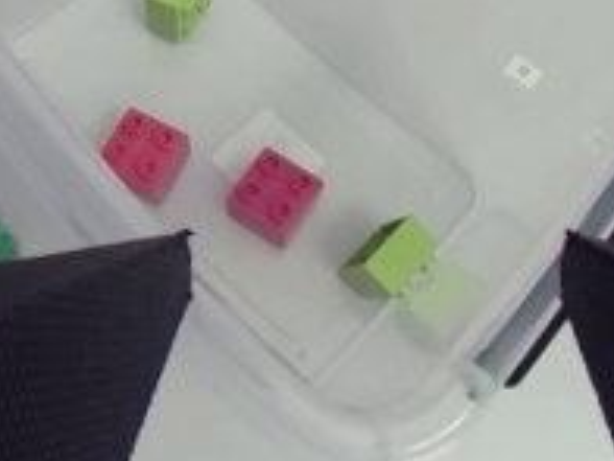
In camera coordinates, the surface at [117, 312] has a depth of 8.9 cm.
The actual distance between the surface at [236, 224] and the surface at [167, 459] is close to 11.2 cm.
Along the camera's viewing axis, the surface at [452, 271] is 33.2 cm out.
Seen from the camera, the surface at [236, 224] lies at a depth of 32.9 cm.
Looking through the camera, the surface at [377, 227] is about 33.6 cm away.
